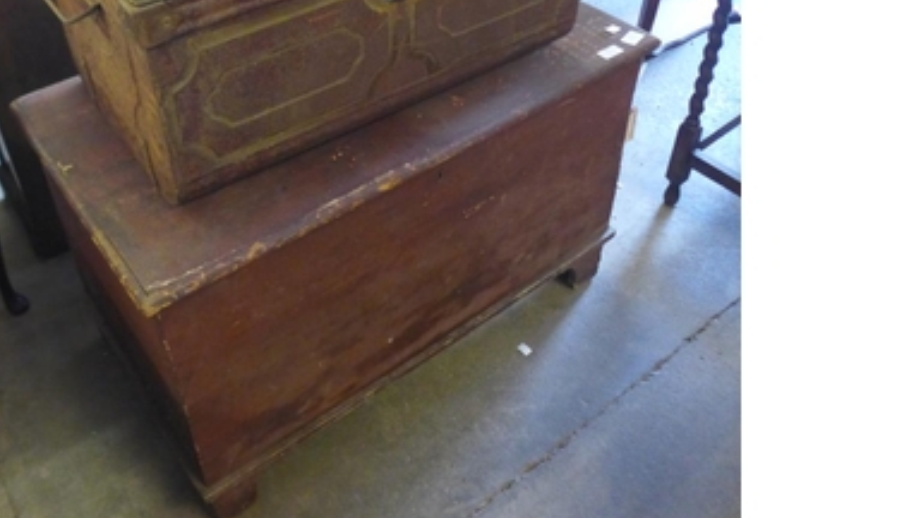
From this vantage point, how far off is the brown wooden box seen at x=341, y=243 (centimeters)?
Depth: 147.0 cm.
